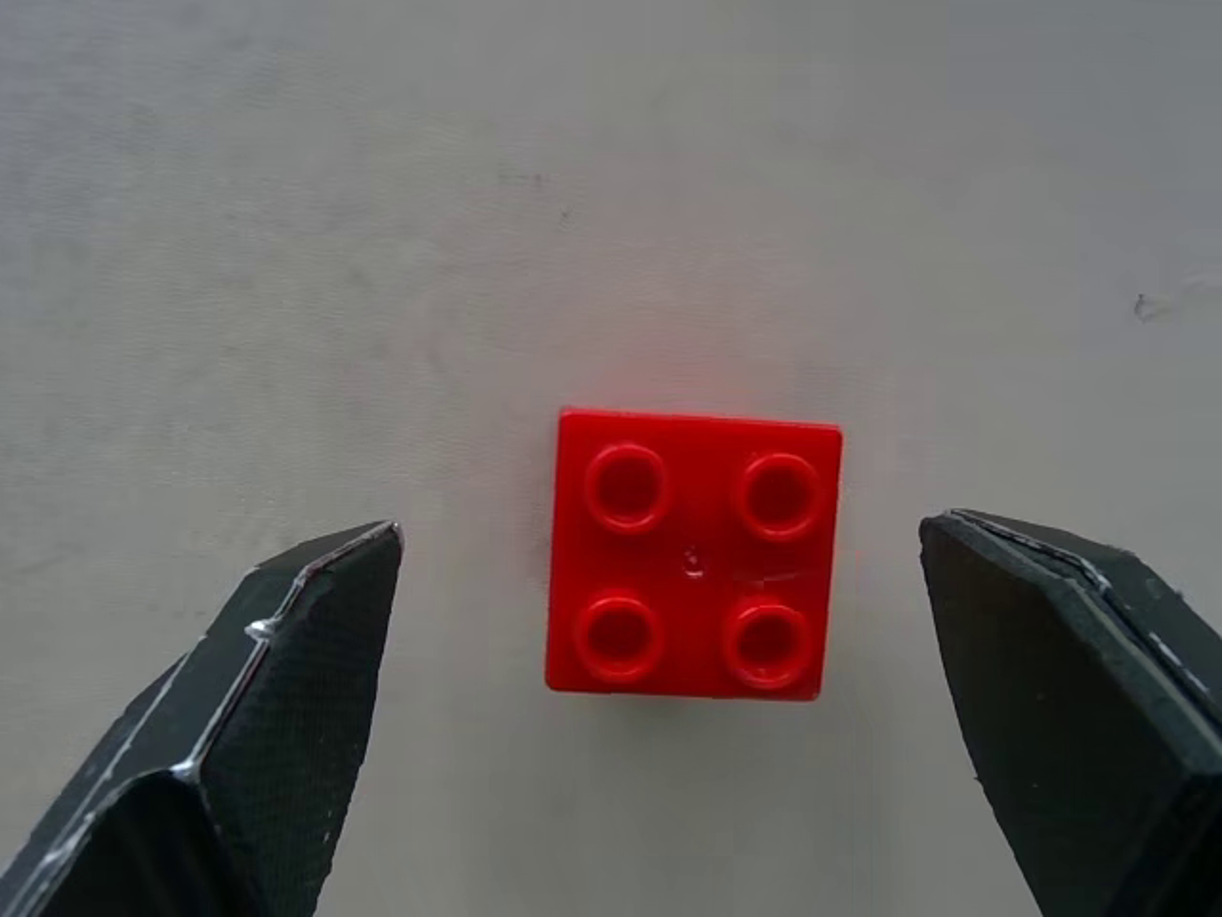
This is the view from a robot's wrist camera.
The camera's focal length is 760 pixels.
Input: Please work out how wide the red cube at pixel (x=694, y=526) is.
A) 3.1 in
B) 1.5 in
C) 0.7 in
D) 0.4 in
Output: B
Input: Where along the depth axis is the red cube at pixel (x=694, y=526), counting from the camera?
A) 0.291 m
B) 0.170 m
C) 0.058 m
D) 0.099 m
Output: D
